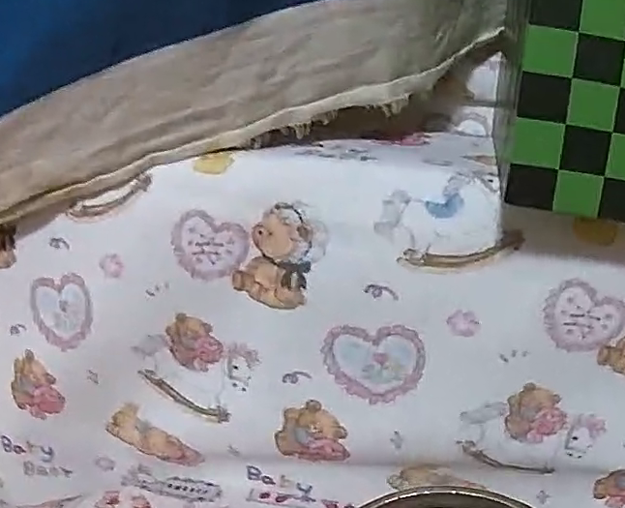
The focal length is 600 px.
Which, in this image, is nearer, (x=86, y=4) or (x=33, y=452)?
(x=86, y=4)

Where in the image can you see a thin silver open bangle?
(448, 494)

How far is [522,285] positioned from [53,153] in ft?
0.570

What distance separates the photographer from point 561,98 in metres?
0.148

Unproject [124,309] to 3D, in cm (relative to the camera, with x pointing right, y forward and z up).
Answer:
(-7.5, 22.8, -1.9)

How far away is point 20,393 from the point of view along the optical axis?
25.4cm

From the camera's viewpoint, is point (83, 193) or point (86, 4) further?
point (83, 193)

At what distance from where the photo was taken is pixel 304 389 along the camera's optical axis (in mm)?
220

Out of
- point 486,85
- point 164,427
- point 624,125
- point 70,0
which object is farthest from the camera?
point 486,85

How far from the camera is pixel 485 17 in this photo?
24.9cm

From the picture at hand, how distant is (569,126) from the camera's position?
0.150m

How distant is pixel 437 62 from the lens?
0.236 metres

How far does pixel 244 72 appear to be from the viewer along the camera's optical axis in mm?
205

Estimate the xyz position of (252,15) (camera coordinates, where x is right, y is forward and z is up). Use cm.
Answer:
(-2.3, 19.5, 8.3)

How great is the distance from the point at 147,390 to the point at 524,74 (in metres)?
0.188

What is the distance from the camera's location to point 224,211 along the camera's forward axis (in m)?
0.210

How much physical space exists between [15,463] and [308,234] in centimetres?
19.9

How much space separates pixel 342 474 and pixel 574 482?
0.318 ft
